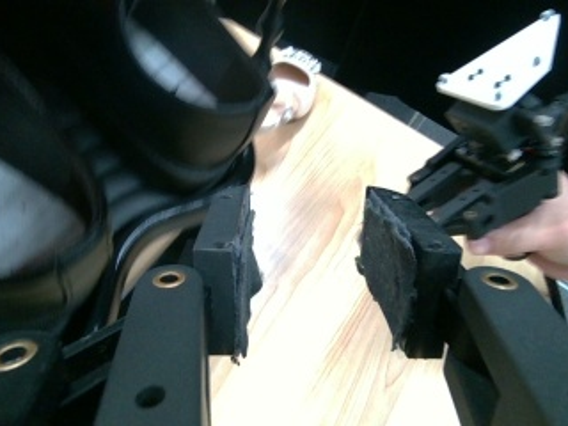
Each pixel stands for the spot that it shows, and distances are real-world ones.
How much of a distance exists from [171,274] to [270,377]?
10.77 inches

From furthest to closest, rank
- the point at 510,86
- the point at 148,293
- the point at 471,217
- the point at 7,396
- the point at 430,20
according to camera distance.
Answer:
1. the point at 430,20
2. the point at 471,217
3. the point at 510,86
4. the point at 148,293
5. the point at 7,396

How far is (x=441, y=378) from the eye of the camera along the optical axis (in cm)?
35.6

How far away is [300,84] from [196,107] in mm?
347

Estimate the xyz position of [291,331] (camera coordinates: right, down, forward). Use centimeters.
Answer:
(0.7, 10.6, 34.5)

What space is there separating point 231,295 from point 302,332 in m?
0.285

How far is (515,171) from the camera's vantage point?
0.826ft

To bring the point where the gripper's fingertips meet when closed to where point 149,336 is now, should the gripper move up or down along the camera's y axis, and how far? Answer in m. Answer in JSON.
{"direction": "down", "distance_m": 0.017}

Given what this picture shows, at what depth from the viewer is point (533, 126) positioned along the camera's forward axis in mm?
226

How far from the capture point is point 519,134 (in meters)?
0.236

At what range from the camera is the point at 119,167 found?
9.79 inches

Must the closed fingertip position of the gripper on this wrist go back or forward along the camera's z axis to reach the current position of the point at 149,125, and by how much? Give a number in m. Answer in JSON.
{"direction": "forward", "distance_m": 0.109}

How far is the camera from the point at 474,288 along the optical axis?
7.0cm

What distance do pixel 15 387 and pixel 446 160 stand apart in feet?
0.938

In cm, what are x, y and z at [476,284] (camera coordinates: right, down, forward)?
(3.5, 1.3, 7.2)

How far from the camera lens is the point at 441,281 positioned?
0.078 metres

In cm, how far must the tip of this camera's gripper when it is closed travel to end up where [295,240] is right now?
29.1

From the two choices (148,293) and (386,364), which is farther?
(386,364)

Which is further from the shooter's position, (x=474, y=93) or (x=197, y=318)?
(x=474, y=93)

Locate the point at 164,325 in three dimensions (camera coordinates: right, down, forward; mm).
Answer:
(-19, 18, 61)

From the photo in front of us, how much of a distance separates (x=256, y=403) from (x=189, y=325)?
27.7cm

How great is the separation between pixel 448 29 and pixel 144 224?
129.6 cm

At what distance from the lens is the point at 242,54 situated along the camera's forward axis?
243mm

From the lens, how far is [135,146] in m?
0.236

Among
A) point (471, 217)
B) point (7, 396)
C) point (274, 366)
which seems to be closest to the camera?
point (7, 396)

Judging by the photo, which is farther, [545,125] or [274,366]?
[274,366]

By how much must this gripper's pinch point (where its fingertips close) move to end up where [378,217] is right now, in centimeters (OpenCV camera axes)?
(1.9, -0.1, -1.2)
